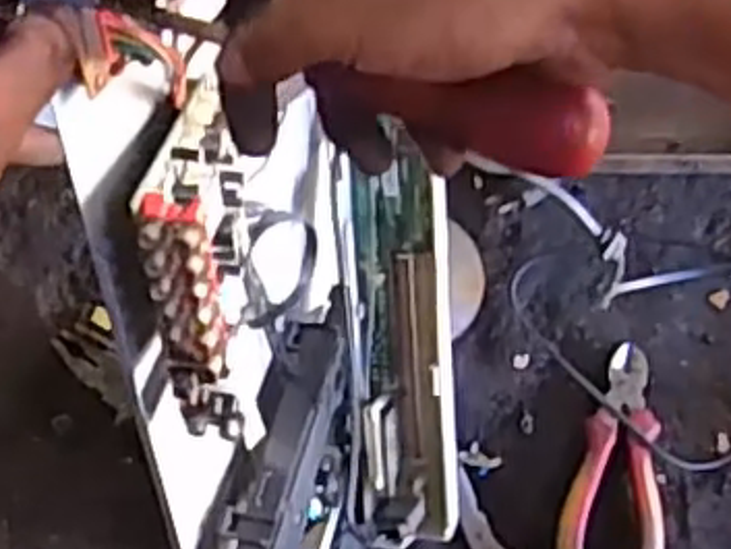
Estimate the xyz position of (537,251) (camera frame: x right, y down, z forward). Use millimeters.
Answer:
(122, -17, 825)

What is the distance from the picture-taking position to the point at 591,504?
735mm

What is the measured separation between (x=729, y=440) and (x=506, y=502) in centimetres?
15.3

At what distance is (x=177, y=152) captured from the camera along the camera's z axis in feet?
1.523

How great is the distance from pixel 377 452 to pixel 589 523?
144 mm

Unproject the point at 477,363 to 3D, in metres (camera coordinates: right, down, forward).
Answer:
(0.077, 0.060, 0.799)

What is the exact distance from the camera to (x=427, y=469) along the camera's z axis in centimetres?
71.2

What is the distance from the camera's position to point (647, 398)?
0.777 meters

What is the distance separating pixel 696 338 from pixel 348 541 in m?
0.278

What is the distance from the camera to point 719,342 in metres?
0.796

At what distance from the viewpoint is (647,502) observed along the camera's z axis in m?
0.741

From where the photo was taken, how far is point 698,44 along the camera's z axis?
0.918 feet

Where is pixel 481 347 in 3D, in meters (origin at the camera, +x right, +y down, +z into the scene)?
(0.080, 0.049, 0.805)

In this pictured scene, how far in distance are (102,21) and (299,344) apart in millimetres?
316

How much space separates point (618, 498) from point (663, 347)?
0.111 meters

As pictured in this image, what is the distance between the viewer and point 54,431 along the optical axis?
792mm

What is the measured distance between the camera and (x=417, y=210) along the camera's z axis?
656 millimetres
